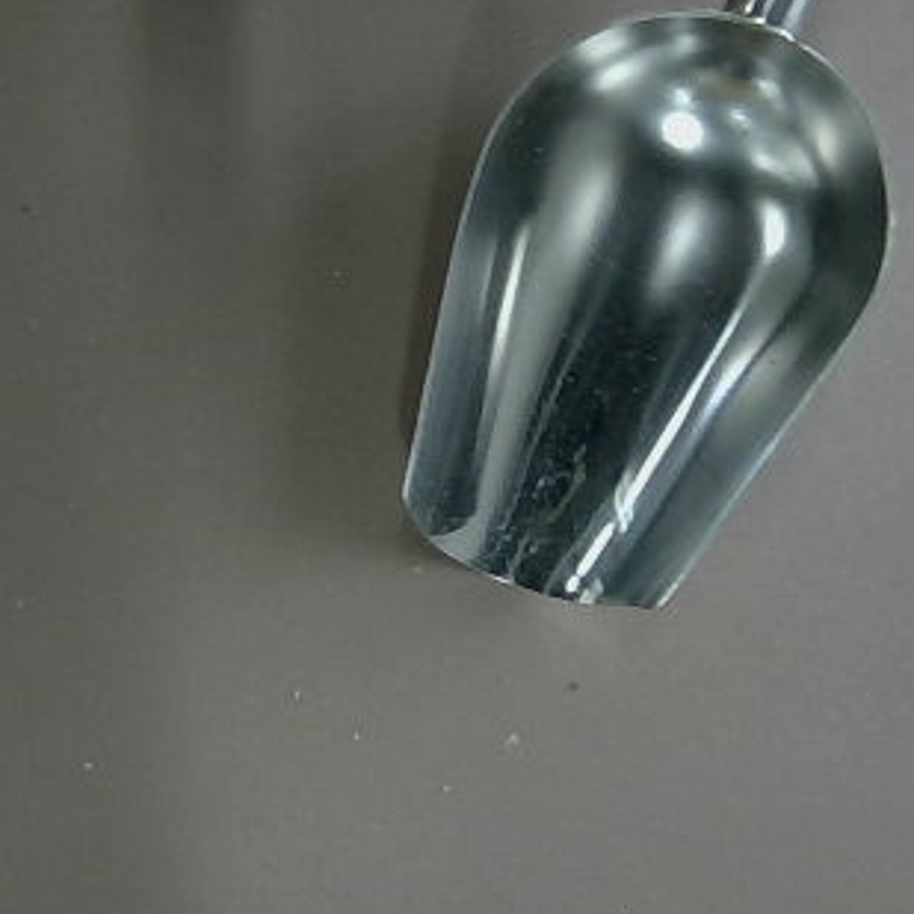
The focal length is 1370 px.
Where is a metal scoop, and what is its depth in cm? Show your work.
Location: (675, 226)
Endpoints: (555, 59), (880, 161)
Size in the image = √((880 - 555)² + (161 - 59)²) = 341 px
Real size ≈ 7.9 cm
Distance = focal length × real size / size in the image = 1370 × 7.9 / 341 = 31.7 cm
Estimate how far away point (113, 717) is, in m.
0.342
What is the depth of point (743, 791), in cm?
36.0
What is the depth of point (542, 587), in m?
0.339
